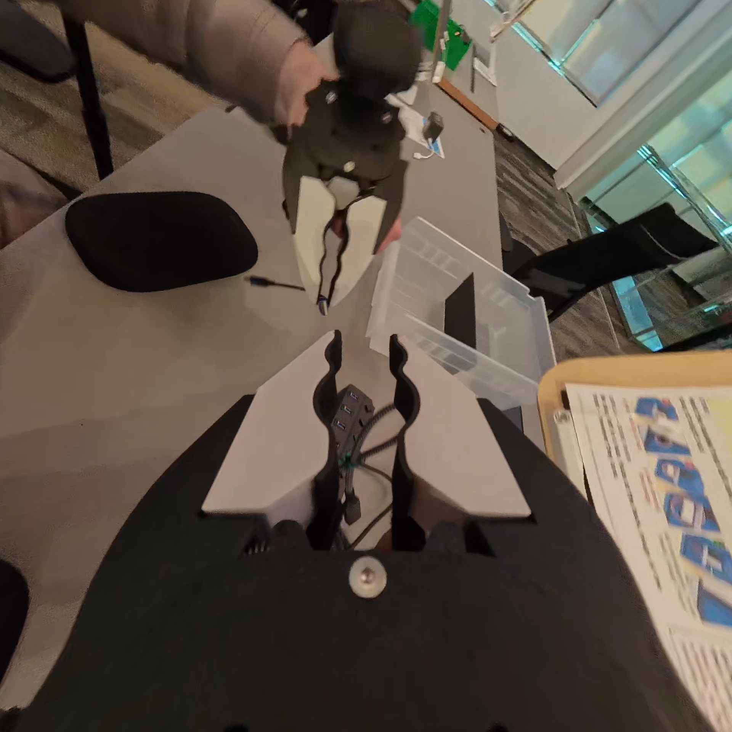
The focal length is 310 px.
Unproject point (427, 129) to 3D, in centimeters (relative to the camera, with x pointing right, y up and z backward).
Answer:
(20.3, 78.3, -101.5)

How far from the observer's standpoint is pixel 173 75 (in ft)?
5.254

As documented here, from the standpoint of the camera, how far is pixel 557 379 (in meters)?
0.327

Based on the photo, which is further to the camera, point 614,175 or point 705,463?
point 614,175

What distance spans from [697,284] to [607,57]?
3.741 m

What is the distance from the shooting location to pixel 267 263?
43.0cm

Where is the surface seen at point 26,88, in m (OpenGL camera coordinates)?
(-1.304, 1.065, -1.178)

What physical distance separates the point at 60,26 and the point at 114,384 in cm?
218.6

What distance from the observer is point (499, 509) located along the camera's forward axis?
0.064m

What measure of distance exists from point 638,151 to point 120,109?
5333mm

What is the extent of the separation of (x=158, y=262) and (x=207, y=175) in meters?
0.200

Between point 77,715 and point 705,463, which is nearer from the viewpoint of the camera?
point 77,715

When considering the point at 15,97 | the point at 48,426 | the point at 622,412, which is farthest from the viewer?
the point at 15,97

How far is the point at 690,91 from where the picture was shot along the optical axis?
3329 mm

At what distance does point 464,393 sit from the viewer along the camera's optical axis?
95 mm

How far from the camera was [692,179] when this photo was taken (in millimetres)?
4187

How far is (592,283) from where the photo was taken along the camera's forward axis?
131.4 centimetres
